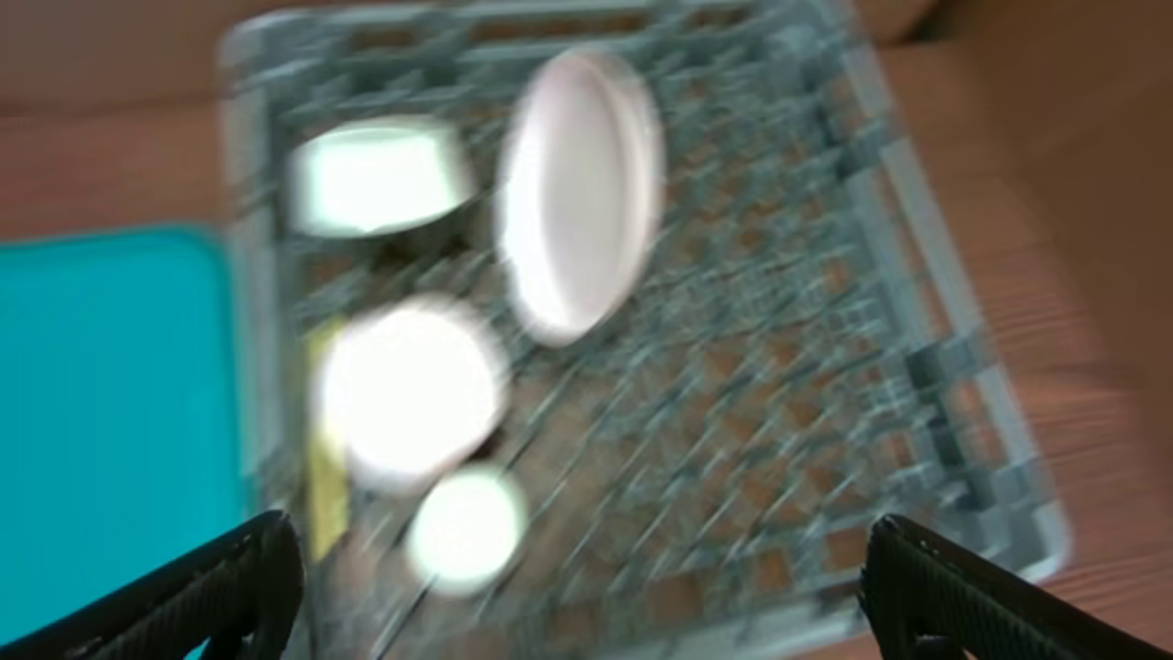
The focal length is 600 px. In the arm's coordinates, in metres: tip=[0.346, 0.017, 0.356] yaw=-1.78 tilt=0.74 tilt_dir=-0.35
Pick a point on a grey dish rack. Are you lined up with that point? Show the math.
Grey dish rack: at (783, 406)
Going straight down, the gripper lands at: (524, 523)
Offset right in the picture ≈ 0.208 m
Offset up in the picture ≈ 0.089 m
Picture right, in the arm's axes = (cos(yaw), sin(yaw)) = (cos(-1.78), sin(-1.78)) = (-0.208, -0.978)
Picture up, in the arm's axes = (-sin(yaw), cos(yaw)) = (0.978, -0.208)
Move = offset right × picture right + offset up × picture up = 0.208 × (-0.208, -0.978) + 0.089 × (0.978, -0.208) = (0.044, -0.222) m
Goal = tip + move = (0.346, 0.017) + (0.044, -0.222) = (0.390, -0.205) m
Distance to move = √(0.044² + (-0.222)²) = 0.226 m
Lined up (within 0.02 m)? 0.226 ≥ 0.02, so no
